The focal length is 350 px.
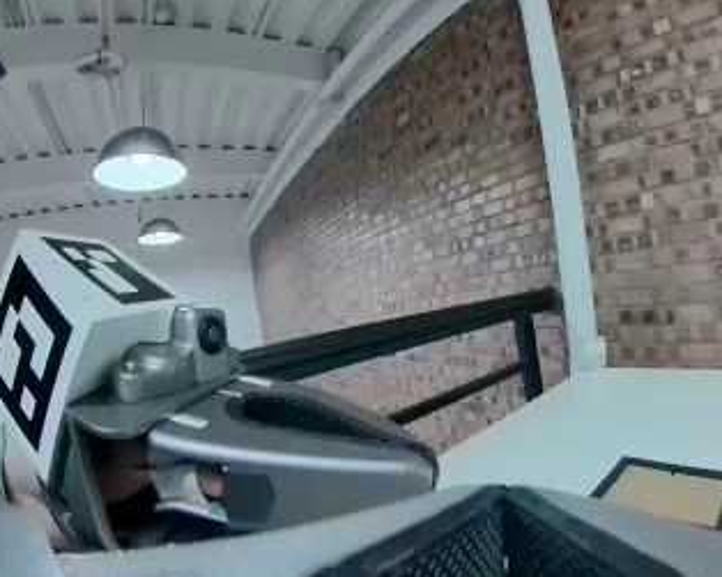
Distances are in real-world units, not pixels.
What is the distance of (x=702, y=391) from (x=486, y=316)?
1.922 ft

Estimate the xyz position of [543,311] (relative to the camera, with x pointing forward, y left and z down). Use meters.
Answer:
(1.059, -0.602, 0.075)

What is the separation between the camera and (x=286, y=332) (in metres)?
4.066

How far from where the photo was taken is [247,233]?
5.222 meters

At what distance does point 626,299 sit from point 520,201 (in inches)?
21.50

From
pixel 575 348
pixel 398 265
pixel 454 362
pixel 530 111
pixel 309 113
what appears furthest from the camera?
pixel 309 113

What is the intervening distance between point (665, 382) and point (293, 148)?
3.170 metres

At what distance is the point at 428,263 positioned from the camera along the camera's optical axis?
67.17 inches

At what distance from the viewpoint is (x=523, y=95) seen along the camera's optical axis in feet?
3.729

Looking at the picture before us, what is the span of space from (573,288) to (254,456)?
3.245 ft

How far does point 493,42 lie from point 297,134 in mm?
1910

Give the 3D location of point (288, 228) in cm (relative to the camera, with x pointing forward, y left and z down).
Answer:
(360.6, 71.3, -57.5)

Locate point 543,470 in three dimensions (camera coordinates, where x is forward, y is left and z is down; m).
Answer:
(0.384, -0.226, 0.247)

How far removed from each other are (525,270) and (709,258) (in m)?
0.657

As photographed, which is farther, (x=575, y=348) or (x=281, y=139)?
(x=281, y=139)

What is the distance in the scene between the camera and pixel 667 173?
0.700 metres

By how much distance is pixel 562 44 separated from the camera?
3.154ft

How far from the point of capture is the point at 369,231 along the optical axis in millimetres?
2201

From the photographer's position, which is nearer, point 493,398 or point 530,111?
point 530,111

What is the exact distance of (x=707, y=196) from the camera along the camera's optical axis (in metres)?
0.607

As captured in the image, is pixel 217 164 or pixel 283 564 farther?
pixel 217 164

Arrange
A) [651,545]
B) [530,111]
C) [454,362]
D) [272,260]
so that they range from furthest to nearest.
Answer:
[272,260] → [454,362] → [530,111] → [651,545]

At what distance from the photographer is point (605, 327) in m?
0.921
